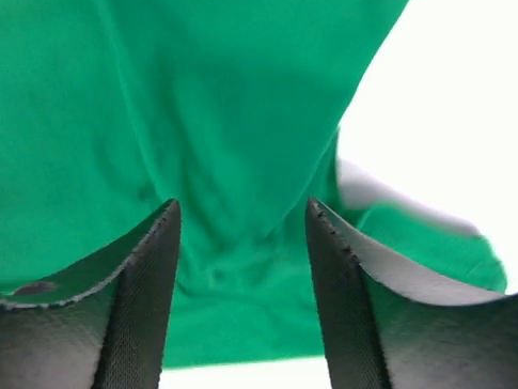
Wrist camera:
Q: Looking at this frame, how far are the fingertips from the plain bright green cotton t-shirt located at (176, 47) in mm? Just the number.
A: 116
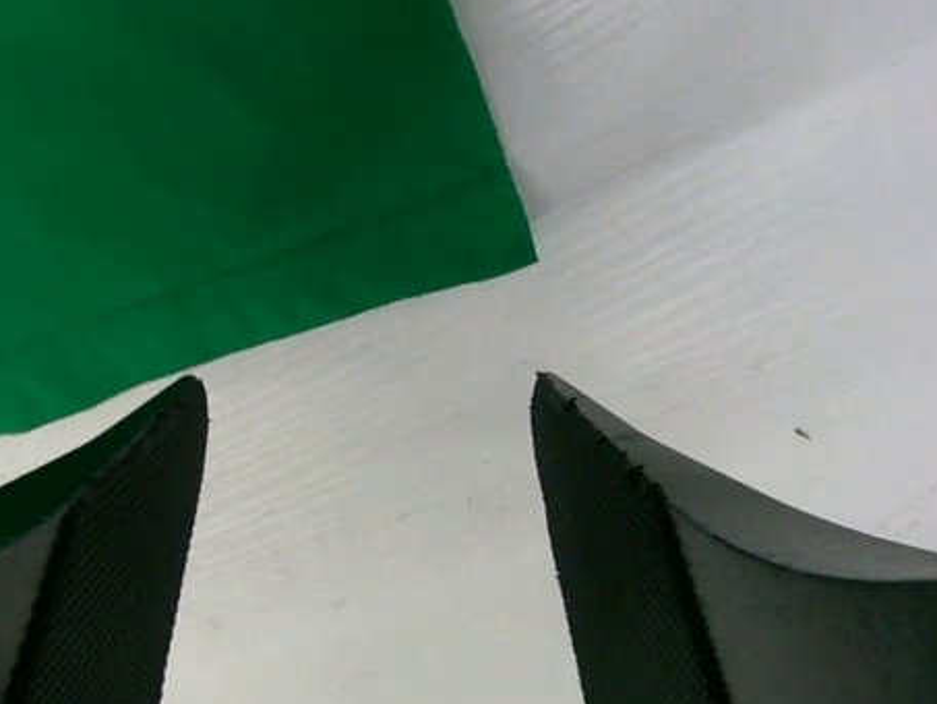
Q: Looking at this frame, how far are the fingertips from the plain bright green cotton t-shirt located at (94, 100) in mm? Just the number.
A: 73
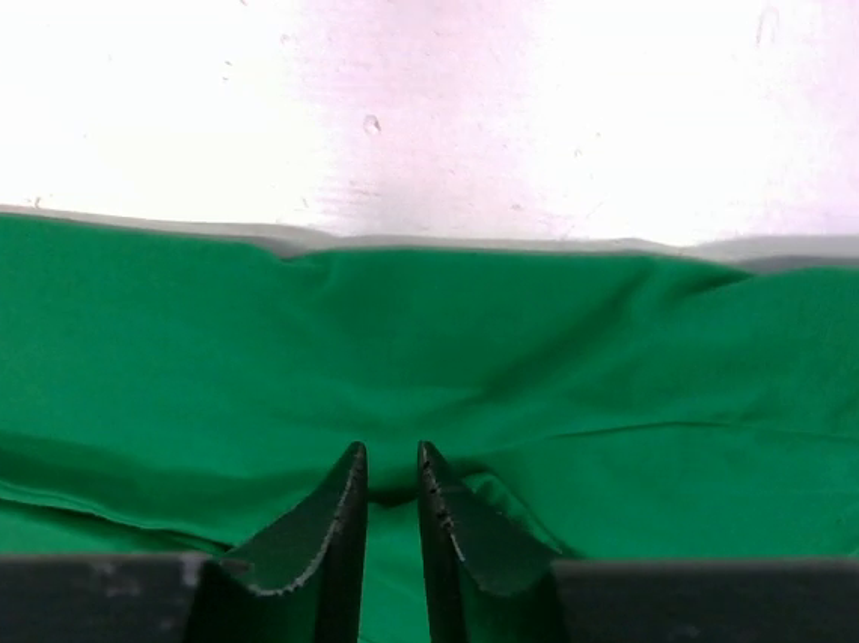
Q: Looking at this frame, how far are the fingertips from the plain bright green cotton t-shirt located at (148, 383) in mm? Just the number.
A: 94
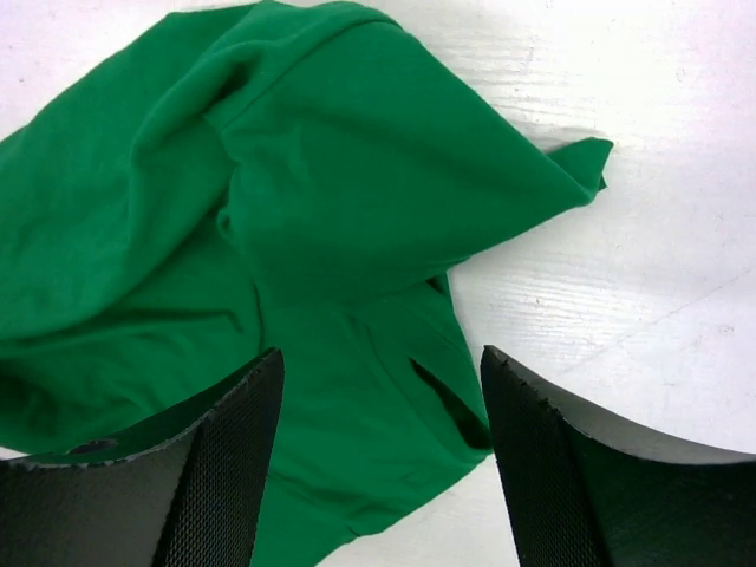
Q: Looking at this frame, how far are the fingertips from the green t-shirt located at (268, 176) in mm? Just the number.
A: 86
